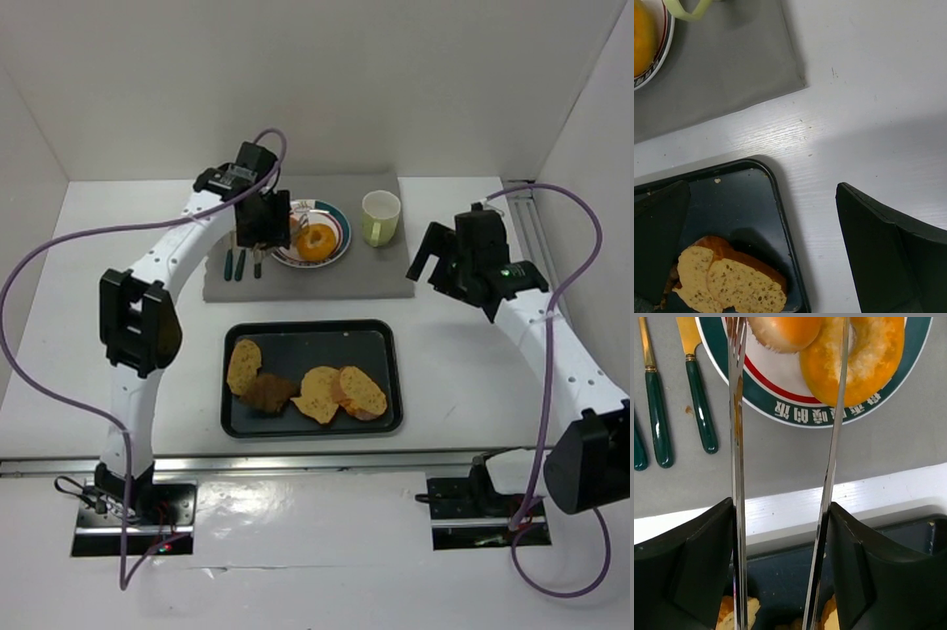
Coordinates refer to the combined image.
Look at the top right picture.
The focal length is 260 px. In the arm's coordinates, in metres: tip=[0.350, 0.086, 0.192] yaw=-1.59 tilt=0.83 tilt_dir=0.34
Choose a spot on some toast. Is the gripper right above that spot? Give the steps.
Toast: at (742, 283)
Going straight down, the gripper lands at: (820, 155)
Offset right in the image ≈ -0.090 m
Offset up in the image ≈ -0.168 m
Image right, in the arm's axes = (cos(yaw), sin(yaw)) = (cos(-1.59), sin(-1.59)) = (-0.019, -1.000)
Image up, in the arm's axes = (-sin(yaw), cos(yaw)) = (1.000, -0.019)
Move = offset right × image right + offset up × image up = -0.090 × (-0.019, -1.000) + (-0.168) × (1.000, -0.019) = (-0.166, 0.093) m
Target = tip + move = (0.350, 0.086) + (-0.166, 0.093) = (0.184, 0.179) m
Length of the move = √((-0.166)² + 0.093²) = 0.190 m
Lined up (within 0.02 m)? 0.190 ≥ 0.02, so no
